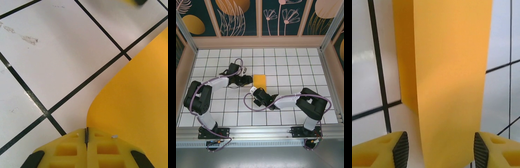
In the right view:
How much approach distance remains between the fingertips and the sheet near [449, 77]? 6.9 centimetres
